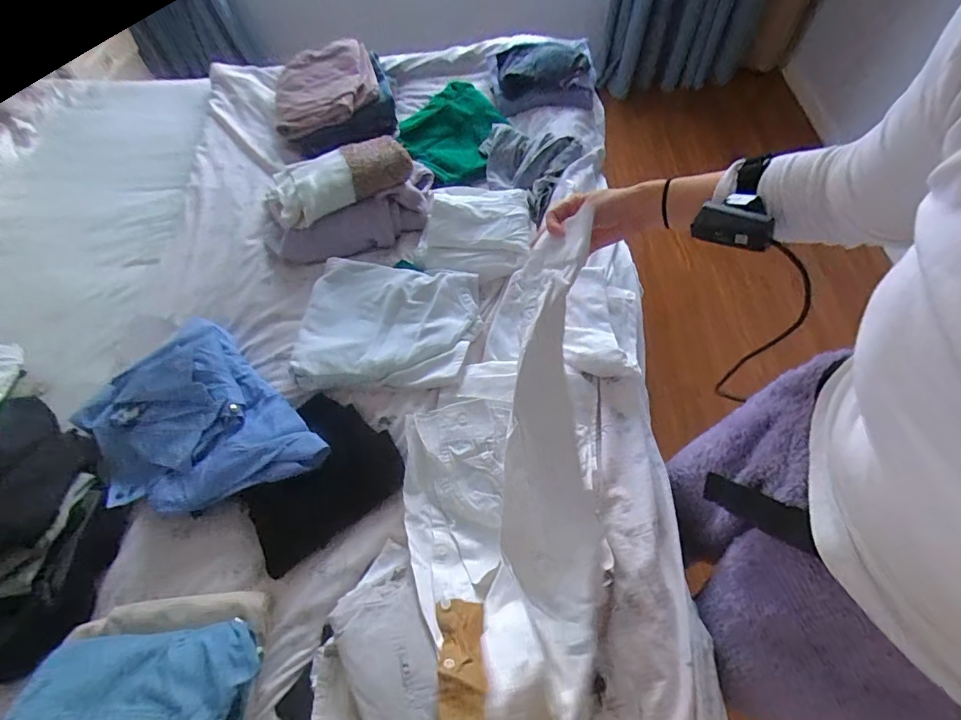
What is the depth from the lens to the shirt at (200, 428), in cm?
75.7
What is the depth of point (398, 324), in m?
0.832
